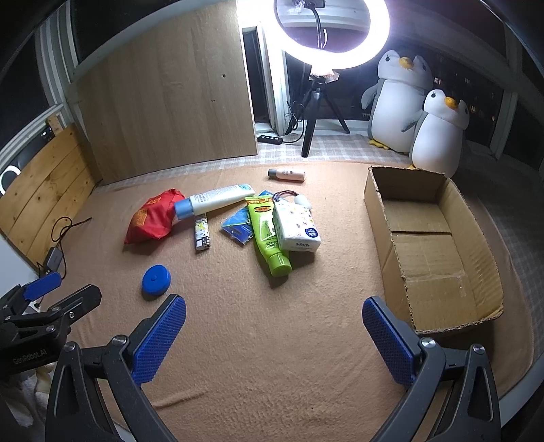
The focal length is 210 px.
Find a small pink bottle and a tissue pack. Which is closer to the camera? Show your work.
Small pink bottle: pixel (287, 173), depth ≈ 39.0 cm
Tissue pack: pixel (296, 228), depth ≈ 27.3 cm
Comparison: 27.3 < 39.0
Closer: tissue pack
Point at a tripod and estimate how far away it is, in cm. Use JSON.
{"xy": [310, 124], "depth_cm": 42.2}
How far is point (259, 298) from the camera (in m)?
0.26
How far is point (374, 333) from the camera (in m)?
0.09
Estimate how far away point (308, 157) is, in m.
0.45
